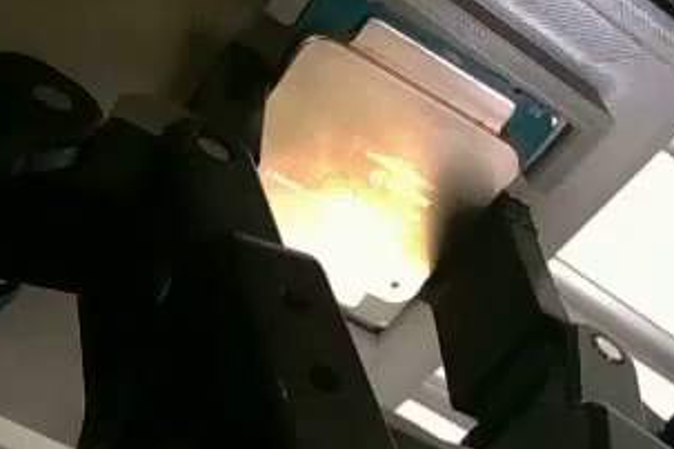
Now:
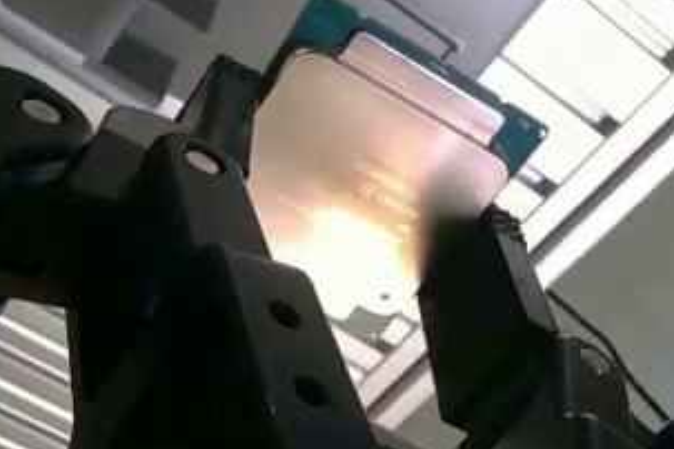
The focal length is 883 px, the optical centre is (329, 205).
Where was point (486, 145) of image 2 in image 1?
moved
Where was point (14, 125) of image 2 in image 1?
on the gripper
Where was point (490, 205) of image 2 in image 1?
moved
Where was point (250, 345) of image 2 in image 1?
on the gripper
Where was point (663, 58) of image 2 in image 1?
out of view
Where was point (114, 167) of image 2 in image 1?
on the gripper
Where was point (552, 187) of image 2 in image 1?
out of view
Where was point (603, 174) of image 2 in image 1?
out of view
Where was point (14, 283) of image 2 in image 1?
on the gripper
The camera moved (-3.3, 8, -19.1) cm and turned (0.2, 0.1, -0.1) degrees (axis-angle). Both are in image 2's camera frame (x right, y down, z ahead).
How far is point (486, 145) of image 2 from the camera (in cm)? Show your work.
Same point in image 1: it moved, so can't triangulate
Estimated depth ≈ 14.0 cm
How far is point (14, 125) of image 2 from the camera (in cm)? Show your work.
Same point in image 1: it moves with the camera, so can't triangulate
Estimated depth ≈ 10.0 cm
